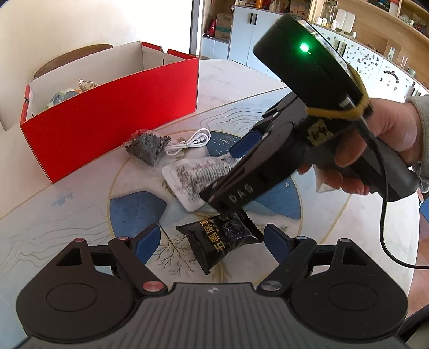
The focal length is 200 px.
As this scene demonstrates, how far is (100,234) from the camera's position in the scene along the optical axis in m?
0.193

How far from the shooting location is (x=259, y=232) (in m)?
0.192

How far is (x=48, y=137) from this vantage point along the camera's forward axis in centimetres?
18.2

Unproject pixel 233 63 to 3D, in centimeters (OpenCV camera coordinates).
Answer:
(7.1, -38.7, 59.5)

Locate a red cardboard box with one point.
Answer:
(107, 118)

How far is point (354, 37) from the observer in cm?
122.8

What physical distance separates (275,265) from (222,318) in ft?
0.536

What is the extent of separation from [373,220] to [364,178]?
173 millimetres

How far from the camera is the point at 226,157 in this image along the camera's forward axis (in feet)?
0.877

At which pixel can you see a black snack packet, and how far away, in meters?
(222, 241), 0.169 meters

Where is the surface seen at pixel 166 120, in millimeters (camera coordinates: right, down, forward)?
(-78, -98, 325)

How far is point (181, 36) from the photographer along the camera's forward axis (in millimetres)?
1067

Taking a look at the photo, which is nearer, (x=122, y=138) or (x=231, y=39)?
(x=122, y=138)

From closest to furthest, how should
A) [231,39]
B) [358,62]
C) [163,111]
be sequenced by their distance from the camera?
[163,111], [358,62], [231,39]

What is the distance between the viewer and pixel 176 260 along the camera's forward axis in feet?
0.610

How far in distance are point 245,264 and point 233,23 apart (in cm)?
274.0

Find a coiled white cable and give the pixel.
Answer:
(188, 142)

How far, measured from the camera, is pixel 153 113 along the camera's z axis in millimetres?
292
